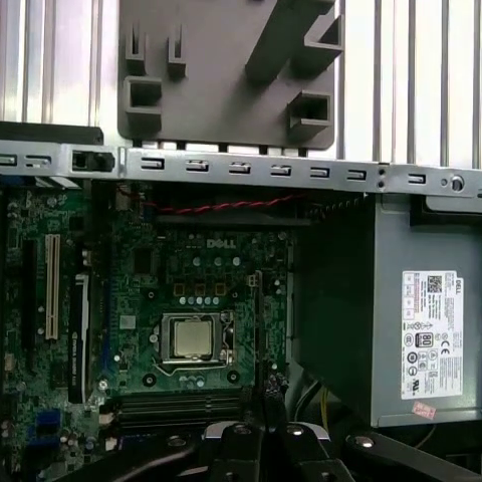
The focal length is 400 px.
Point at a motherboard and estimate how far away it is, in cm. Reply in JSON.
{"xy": [131, 308], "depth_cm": 34.8}
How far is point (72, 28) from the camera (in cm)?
35.1
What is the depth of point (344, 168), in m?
0.218
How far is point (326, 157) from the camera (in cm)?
39.5
